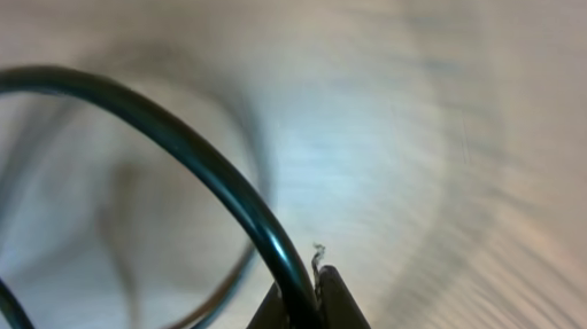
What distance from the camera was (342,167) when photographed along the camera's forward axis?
8.00 inches

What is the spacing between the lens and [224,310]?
0.196 meters

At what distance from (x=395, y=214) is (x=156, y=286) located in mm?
132

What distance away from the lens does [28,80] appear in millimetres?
153

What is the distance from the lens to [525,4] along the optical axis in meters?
0.223

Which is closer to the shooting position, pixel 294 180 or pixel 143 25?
pixel 143 25

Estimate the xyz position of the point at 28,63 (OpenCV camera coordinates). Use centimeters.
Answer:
(-11.3, -4.3, 16.3)

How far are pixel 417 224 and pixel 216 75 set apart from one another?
0.463ft

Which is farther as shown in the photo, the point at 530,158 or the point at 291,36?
the point at 530,158

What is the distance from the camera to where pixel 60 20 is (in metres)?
0.164

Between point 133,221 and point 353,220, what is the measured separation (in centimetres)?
11.2

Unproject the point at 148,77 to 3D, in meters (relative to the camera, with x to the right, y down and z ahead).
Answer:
(-0.067, -0.040, 0.175)

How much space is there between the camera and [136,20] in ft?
0.561

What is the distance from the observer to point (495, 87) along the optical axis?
223mm

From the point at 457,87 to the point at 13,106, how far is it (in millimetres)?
225

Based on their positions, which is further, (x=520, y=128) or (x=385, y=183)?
(x=520, y=128)

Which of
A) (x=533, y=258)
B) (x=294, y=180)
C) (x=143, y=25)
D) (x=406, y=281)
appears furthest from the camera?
(x=533, y=258)

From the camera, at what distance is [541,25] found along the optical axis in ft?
0.746

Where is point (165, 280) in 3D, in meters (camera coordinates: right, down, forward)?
(-0.062, 0.056, 0.187)

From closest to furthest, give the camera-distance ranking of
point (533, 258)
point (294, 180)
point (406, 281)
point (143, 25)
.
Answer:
point (143, 25)
point (294, 180)
point (406, 281)
point (533, 258)

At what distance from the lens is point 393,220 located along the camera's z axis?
215 millimetres

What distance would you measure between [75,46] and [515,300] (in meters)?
0.295

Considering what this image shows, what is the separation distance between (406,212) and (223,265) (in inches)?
4.19
